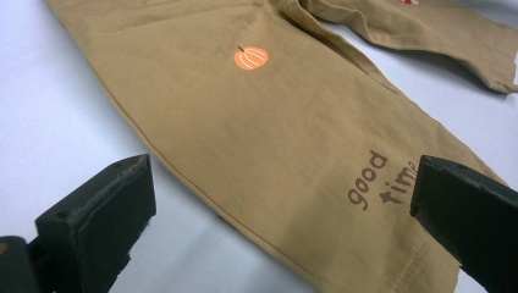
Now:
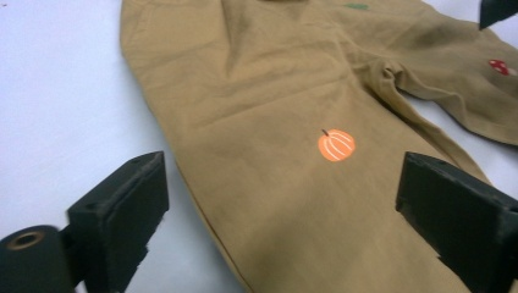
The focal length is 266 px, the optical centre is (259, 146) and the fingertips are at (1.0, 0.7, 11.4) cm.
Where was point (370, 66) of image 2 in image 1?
out of view
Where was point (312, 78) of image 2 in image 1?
[223, 0]
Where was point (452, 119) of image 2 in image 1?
[358, 35]
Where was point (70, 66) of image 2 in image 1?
out of view
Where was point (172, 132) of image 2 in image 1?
[82, 36]
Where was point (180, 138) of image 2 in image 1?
[89, 40]
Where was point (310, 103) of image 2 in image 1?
[222, 20]
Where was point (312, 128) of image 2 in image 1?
[225, 42]
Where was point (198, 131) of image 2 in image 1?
[107, 35]
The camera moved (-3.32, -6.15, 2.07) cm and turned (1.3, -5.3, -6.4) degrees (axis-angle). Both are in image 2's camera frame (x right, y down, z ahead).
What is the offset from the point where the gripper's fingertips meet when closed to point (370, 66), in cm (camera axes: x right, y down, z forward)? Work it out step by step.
Match in image 1: out of view, so can't triangulate
Depth: about 21.0 cm
Right of the camera: about 8.9 cm
Down from the camera: about -6.4 cm
From the fingertips = (right, down, depth) - fingertips = (8.9, -6.4, 21.0) - (1.0, 0.7, 11.4) = (7.9, -7.1, 9.6) cm
Is that point where the fingertips would close? no
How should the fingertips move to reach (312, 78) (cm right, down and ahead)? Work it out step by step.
Match in image 1: (223, 0)
Lens distortion: small
With the camera's turn undone = (223, 0) rotated by (-1.3, 5.3, 6.4) degrees = (264, 7)
Shift in y = 7 - 78 = -71 px
Pixels from centre = 7 - 146 = -139 px
Depth = (focal length * move down - pixels from centre * move ahead) / shift = (266 * (-6.15) - (-139) * 2.07) / (-71) = (-1635.9 - (-287.73)) / (-71) = -1348.17 / (-71) = 19.0 cm
Right of the camera = (x - centre x) * depth / focal length = (312 - 259) * 19.0 / 266 = 3.8 cm
Down from the camera = (y - centre y) * depth / focal length = (78 - 146) * 19.0 / 266 = -4.9 cm
From the fingertips = (right, down, depth) - fingertips = (3.8, -4.9, 19.0) - (1.0, 0.7, 11.4) = (2.8, -5.6, 7.6) cm
Is that point where the fingertips would close? no
